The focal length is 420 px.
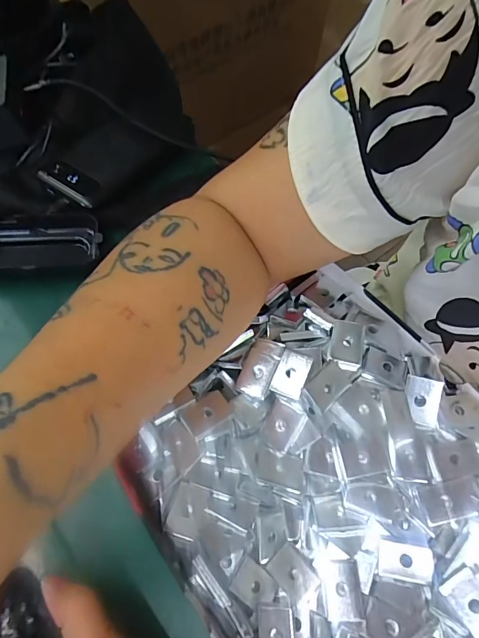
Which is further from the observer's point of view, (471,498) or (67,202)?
(67,202)

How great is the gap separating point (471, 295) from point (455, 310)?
0.02 metres

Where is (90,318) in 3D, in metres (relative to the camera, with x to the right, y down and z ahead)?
(-0.060, 0.000, 0.169)

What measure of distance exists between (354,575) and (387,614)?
0.077 feet

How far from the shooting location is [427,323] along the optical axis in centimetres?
27.6

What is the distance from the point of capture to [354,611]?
22.1cm

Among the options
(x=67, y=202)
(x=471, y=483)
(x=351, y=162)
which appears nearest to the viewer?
(x=351, y=162)

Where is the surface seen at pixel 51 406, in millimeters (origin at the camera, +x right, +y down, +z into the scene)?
(-59, 28, 132)

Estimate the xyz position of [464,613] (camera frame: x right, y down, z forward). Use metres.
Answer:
(0.114, 0.149, 0.210)

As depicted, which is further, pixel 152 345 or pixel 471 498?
pixel 471 498

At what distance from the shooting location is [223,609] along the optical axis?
221 mm

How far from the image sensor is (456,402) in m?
0.26

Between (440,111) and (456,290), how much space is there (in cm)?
11.4

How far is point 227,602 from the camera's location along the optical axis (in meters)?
0.22

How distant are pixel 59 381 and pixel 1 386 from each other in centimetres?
1.7

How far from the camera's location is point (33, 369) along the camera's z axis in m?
0.14

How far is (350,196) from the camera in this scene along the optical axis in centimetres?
20.4

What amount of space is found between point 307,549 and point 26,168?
400 mm

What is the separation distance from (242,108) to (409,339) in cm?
77.6

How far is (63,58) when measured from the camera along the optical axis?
16.88 inches

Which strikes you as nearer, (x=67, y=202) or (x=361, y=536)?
(x=361, y=536)

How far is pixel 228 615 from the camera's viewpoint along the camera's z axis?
8.64 inches

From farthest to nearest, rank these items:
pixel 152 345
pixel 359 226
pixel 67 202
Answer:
pixel 67 202 > pixel 359 226 > pixel 152 345
